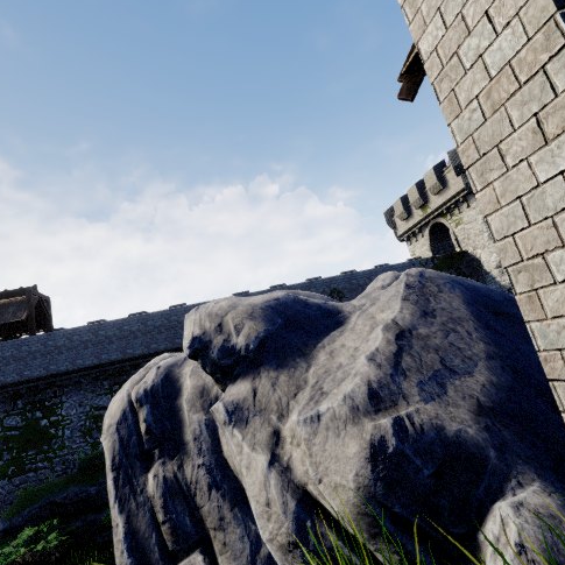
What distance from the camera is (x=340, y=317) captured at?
15.1 feet

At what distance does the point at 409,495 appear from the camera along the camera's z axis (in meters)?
2.26

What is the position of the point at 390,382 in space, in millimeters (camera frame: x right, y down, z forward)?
(772, 732, 2817)

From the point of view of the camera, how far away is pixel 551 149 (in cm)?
217

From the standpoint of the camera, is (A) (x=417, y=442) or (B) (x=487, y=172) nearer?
(A) (x=417, y=442)

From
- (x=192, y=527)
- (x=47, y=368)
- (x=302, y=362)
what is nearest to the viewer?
(x=302, y=362)

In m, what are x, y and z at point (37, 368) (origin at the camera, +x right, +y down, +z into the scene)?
(-14.79, 5.20, 21.31)

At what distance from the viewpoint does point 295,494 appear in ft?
8.58

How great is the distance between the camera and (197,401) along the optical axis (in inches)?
185

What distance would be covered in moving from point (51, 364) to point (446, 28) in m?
25.1

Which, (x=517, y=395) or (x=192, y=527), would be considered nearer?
(x=517, y=395)

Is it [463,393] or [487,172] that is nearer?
[487,172]

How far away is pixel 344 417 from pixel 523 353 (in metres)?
2.01

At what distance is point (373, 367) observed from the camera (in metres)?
2.96

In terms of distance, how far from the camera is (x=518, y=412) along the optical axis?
9.10 feet

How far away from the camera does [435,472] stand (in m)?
2.29

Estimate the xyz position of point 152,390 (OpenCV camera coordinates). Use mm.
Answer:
(-1790, 1471, 4943)

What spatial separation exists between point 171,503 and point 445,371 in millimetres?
3142

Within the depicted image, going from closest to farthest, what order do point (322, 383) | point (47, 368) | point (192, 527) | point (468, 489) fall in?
point (468, 489) < point (322, 383) < point (192, 527) < point (47, 368)

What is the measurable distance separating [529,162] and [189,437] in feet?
13.6

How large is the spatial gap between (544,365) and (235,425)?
88.1 inches

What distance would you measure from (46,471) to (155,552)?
2242cm

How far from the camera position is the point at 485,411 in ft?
8.80
